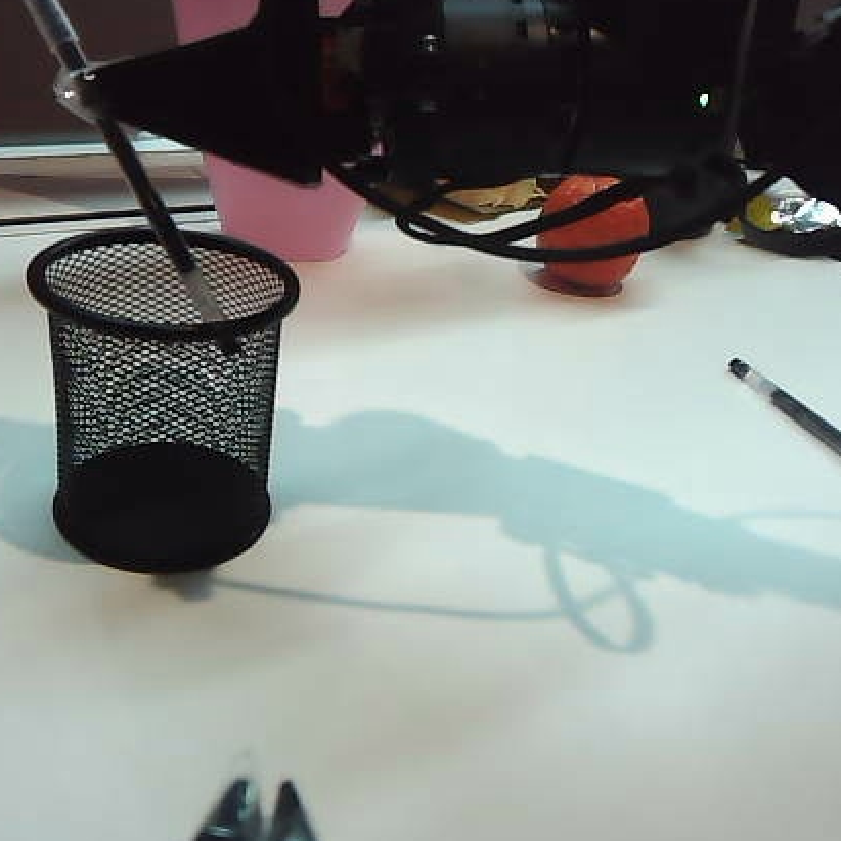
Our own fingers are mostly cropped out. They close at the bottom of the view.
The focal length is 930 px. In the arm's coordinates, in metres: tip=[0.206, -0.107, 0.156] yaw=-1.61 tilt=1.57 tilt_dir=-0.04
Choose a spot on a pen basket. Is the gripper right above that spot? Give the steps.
Pen basket: at (162, 426)
Going straight down, the gripper lands: below the picture
Error right in the picture ≈ -0.051 m
Error up in the picture ≈ 0.210 m
Picture right, in the arm's axes = (cos(yaw), sin(yaw)) = (cos(-1.61), sin(-1.61)) = (-0.039, -0.999)
Picture up, in the arm's axes = (-sin(yaw), cos(yaw)) = (0.999, -0.039)
Move = error right * picture right + error up * picture up = -0.051 * (-0.039, -0.999) + 0.210 * (0.999, -0.039) = (0.212, 0.043) m
Target = tip + move = (0.206, -0.107) + (0.212, 0.043) = (0.418, -0.064) m
Length of the move = sqrt(0.212^2 + 0.043^2) = 0.216 m
Lined up (within 0.02 m)? 0.216 >= 0.02, so no
